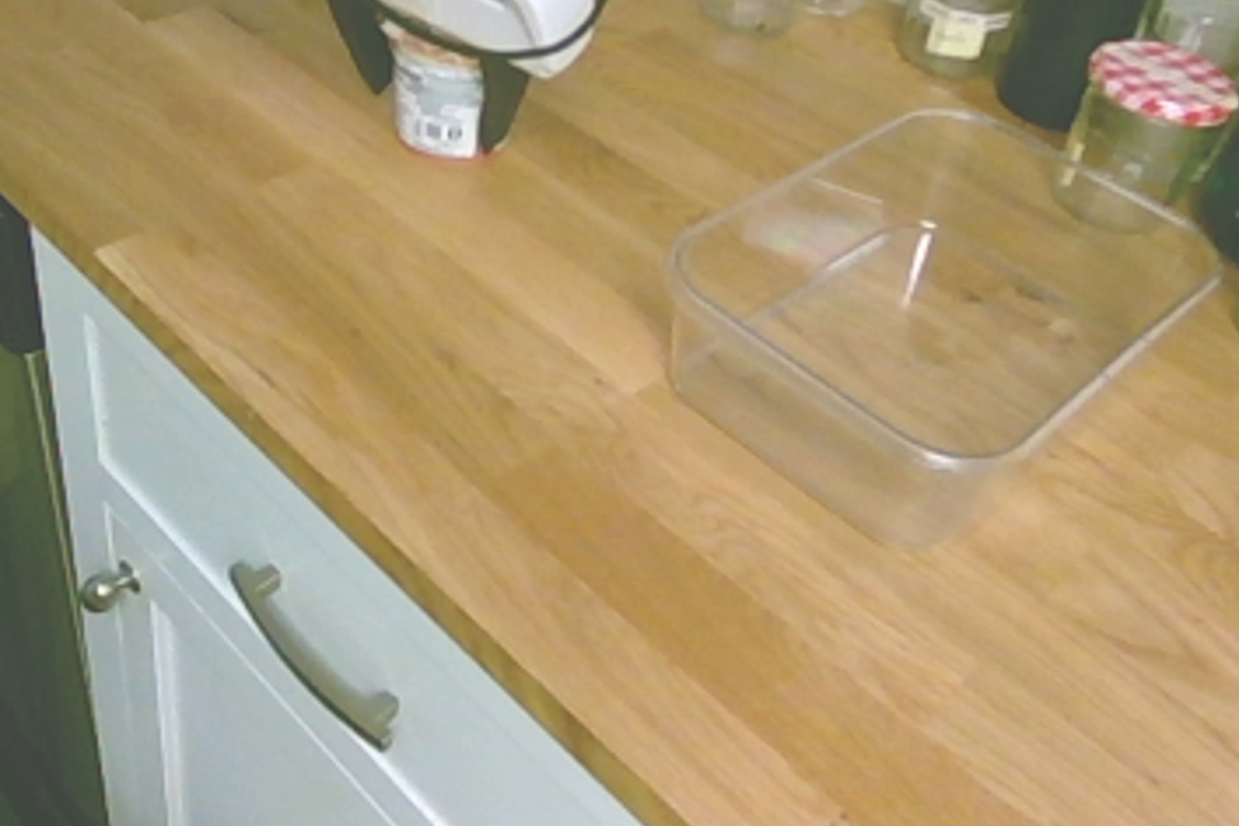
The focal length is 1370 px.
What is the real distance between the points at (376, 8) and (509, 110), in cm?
9.8
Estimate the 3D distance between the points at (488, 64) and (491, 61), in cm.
0.5
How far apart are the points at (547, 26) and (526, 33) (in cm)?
1.8
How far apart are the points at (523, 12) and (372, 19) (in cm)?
15.2
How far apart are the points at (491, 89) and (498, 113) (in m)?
0.02
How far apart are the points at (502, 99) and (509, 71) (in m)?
0.02
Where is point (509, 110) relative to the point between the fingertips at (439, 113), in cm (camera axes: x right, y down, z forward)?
4.1, 0.3, -5.0
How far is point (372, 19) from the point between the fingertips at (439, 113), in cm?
7.0
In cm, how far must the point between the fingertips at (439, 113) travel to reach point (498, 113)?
7.1
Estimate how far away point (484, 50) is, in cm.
71.9
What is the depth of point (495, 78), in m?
0.73
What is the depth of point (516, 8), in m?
0.67
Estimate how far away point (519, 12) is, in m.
0.66
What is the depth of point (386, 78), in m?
0.82
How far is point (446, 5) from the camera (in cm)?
70.0
